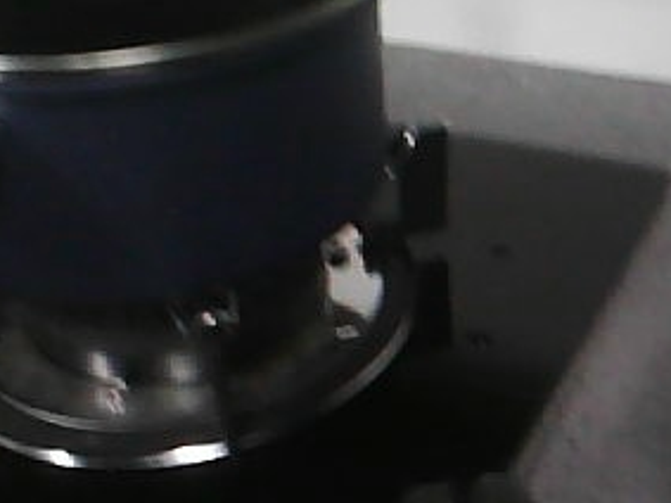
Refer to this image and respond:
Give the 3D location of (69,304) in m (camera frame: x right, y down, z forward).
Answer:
(-0.078, 0.016, 0.360)

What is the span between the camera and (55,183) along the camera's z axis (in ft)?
1.086

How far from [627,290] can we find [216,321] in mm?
171

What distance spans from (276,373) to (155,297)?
0.064 metres

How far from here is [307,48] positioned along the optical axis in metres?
0.328

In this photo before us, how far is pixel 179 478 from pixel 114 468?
21 mm

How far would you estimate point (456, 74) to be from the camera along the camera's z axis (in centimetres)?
61.9

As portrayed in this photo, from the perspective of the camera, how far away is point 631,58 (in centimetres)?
60.0

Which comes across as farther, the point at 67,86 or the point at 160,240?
the point at 160,240

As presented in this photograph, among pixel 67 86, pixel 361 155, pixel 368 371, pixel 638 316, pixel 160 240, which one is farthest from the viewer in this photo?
pixel 638 316

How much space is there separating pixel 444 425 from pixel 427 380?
0.025 meters

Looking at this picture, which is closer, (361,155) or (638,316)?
(361,155)

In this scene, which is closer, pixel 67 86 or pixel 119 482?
pixel 67 86

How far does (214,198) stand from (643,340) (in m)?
0.181

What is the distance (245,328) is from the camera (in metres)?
0.390

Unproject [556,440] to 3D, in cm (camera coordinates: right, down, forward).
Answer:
(7.4, 6.4, 38.7)

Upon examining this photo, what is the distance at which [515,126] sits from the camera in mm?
567

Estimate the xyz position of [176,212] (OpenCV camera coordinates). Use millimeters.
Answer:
(-45, -11, 337)

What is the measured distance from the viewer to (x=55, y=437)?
39.7cm

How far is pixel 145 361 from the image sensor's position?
0.396 m

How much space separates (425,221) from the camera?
0.458 metres

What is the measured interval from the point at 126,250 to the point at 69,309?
35 mm

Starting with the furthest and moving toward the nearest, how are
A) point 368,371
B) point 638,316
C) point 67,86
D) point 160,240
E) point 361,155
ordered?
point 638,316 → point 368,371 → point 361,155 → point 160,240 → point 67,86
